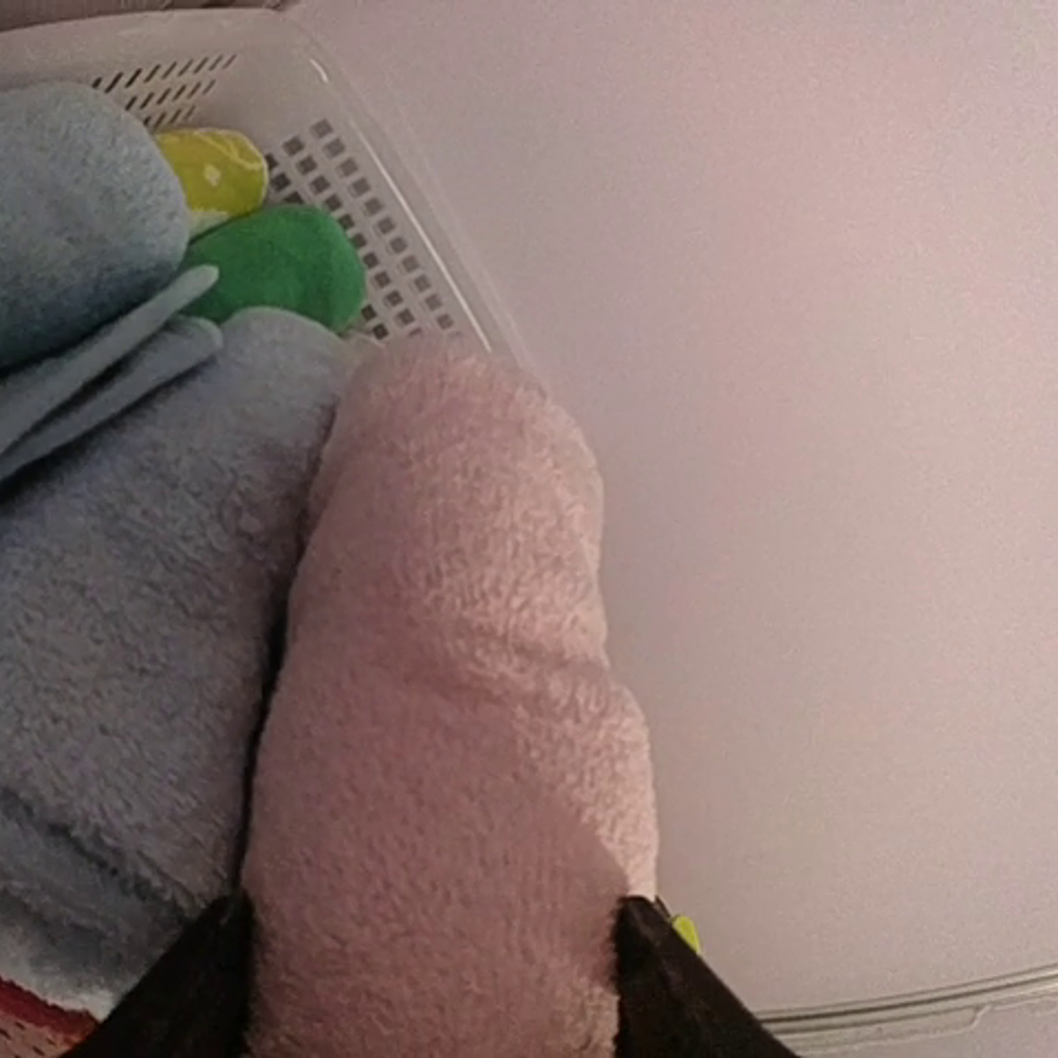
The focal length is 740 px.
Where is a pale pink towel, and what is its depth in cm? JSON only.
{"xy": [455, 827], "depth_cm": 8.9}
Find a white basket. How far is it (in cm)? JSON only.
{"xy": [243, 71], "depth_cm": 24.4}
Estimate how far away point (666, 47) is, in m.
0.247
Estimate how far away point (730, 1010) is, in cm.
6.2
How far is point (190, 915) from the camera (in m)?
0.088
